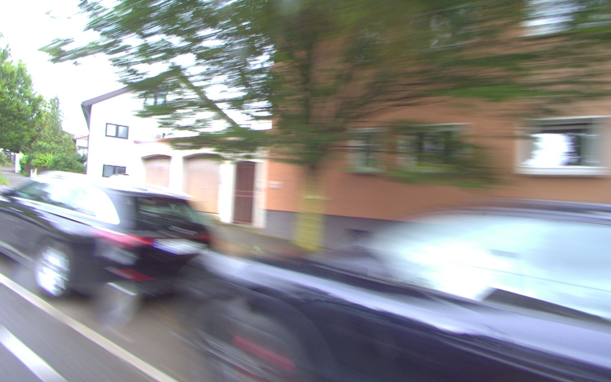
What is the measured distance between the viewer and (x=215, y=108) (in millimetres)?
6145

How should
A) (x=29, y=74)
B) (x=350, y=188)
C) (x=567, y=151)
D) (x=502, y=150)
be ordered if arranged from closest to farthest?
(x=502, y=150), (x=350, y=188), (x=567, y=151), (x=29, y=74)

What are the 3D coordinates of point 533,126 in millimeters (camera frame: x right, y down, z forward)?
(2676, -734, 3834)

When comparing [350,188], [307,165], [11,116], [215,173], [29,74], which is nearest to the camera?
[307,165]

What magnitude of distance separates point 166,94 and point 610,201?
29.6 ft

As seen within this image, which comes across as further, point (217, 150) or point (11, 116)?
point (11, 116)

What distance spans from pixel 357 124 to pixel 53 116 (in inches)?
2184

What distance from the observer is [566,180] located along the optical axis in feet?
21.9

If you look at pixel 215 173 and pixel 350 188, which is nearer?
pixel 350 188

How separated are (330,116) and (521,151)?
4.95m

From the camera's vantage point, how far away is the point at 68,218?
3902 millimetres

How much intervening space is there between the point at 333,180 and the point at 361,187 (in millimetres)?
841

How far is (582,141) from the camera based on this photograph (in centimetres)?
895

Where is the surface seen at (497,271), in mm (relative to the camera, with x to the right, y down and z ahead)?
(1774, 719, 2995)

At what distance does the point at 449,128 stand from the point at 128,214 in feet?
14.4

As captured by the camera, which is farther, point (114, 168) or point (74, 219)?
point (114, 168)

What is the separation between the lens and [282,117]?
16.8 ft

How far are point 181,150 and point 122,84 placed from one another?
157 centimetres

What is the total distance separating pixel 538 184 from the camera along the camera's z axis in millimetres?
6916

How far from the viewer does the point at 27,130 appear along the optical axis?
69.6 feet

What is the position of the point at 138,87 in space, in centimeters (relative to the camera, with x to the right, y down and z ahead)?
(-285, -170, 552)

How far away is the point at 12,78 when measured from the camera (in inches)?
767

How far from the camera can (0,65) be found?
20466mm
